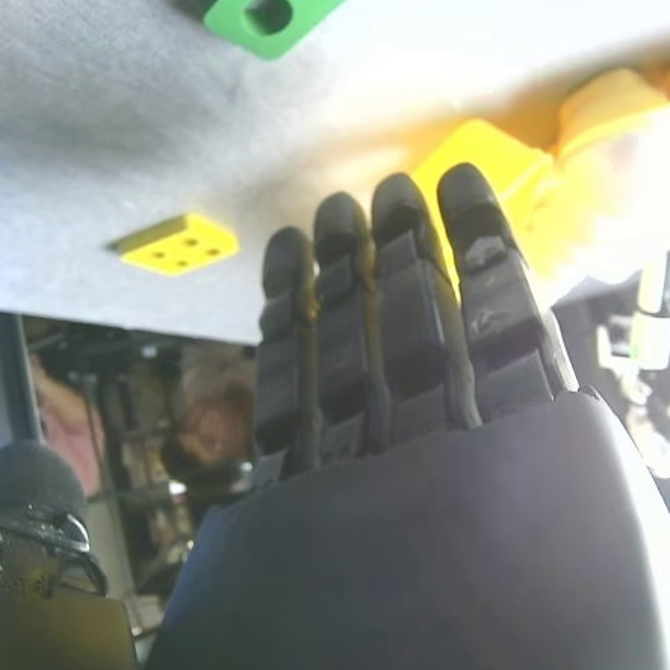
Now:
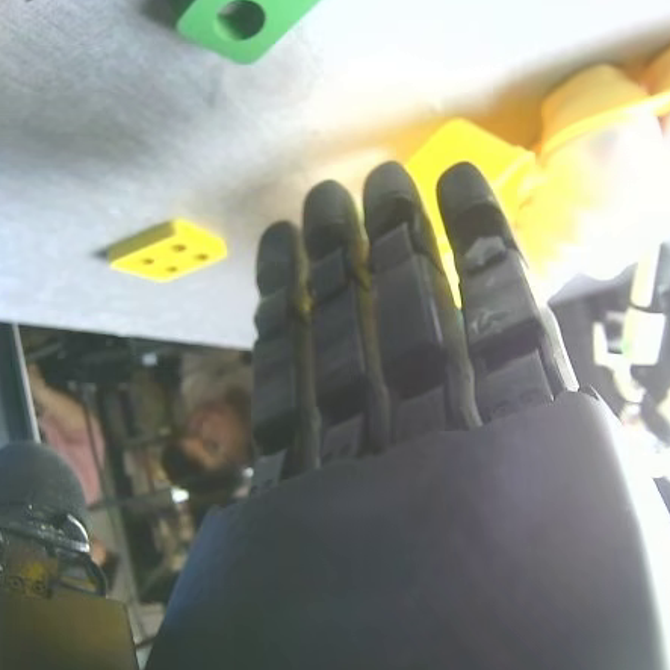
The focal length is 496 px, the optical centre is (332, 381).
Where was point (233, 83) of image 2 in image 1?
[255, 79]
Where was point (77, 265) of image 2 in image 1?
[88, 257]
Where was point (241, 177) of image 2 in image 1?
[256, 173]
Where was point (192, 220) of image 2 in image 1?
[205, 214]
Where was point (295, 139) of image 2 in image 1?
[313, 136]
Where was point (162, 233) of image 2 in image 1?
[174, 227]
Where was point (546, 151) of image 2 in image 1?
[564, 154]
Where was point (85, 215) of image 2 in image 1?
[98, 207]
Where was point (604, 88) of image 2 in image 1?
[623, 92]
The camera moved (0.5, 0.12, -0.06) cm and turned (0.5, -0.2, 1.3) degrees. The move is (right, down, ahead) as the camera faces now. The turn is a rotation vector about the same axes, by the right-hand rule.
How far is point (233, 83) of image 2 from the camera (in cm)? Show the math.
Match in image 1: (255, 79)
Lens distortion: small
Without the rotation = (255, 79) rotated by (-0.5, 0.2, -1.3) degrees = (250, 87)
Shift in x = 250 - 233 = 17 px
Pixels from centre = 250 - 332 = -82 px
Depth = (focal length · move right - pixels from centre · move ahead) / shift = (496 · 0.5 - (-82) · (-0.06)) / 17 = (248 - 4.92) / 17 = 243.08 / 17 = 14.3 cm
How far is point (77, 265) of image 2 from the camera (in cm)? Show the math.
Match in image 1: (88, 257)
Lens distortion: small
Without the rotation = (88, 257) rotated by (-0.5, 0.2, -1.3) degrees = (88, 267)
Shift in x = 88 - 77 = 11 px
Pixels from centre = 88 - 332 = -244 px
Depth = (focal length · move right - pixels from centre · move ahead) / shift = (496 · 0.5 - (-244) · (-0.06)) / 11 = (248 - 14.64) / 11 = 233.36 / 11 = 21.2 cm
